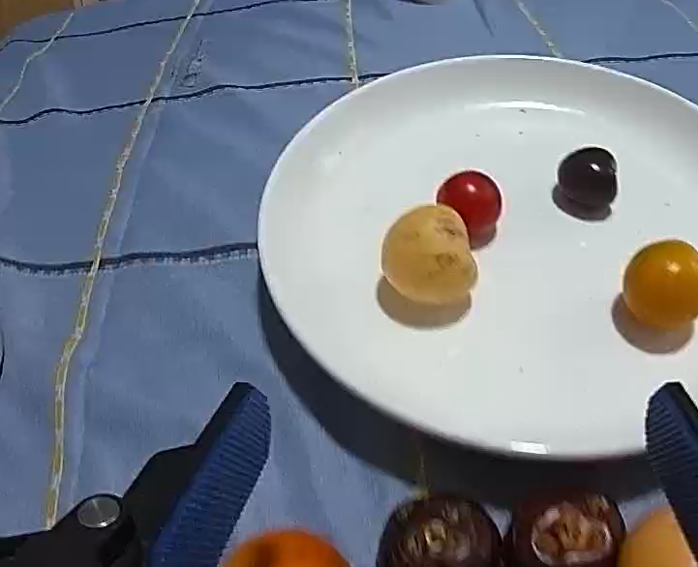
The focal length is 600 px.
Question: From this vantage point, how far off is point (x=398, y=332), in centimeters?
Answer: 24.9 cm

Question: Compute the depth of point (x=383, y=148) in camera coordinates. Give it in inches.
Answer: 12.7 in

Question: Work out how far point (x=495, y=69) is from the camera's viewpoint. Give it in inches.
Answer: 13.3 in

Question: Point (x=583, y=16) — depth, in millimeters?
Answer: 453 mm

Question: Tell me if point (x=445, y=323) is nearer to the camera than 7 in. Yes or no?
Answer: no

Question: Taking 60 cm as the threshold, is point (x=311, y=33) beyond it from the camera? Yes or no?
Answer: no

